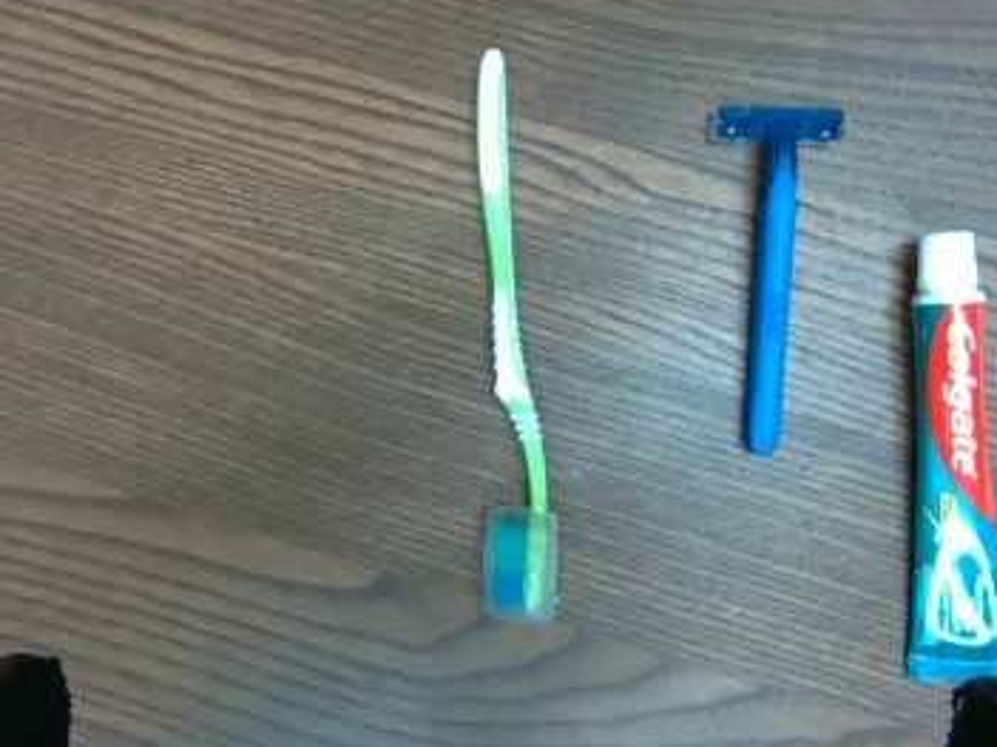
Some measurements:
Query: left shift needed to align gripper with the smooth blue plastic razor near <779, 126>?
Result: no
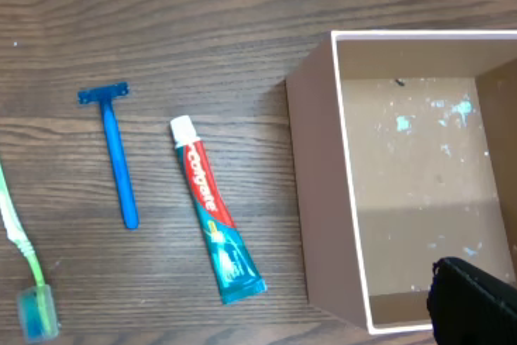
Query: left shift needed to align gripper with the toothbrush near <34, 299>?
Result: yes
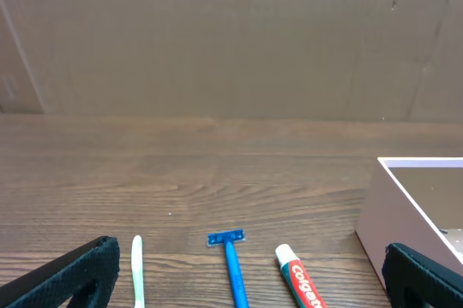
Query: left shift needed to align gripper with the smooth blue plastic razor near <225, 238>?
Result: yes
